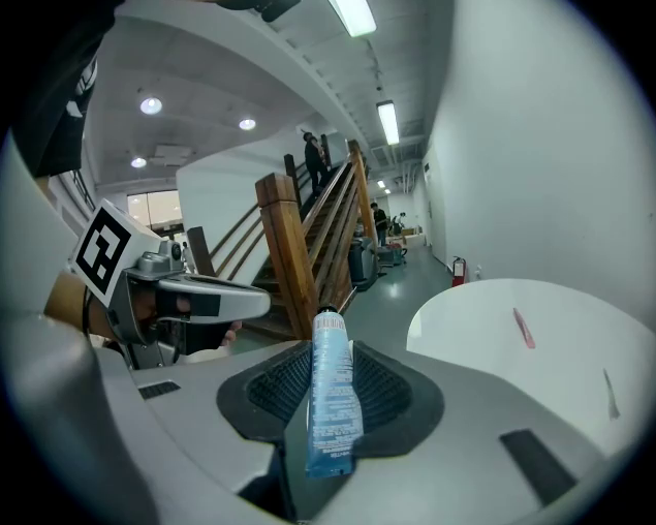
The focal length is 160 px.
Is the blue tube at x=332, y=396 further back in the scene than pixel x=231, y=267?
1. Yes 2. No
2
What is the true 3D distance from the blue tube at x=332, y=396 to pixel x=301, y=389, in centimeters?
2.2 cm.
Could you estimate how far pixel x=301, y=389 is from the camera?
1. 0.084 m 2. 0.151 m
1
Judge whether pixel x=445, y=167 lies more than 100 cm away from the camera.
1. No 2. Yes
2
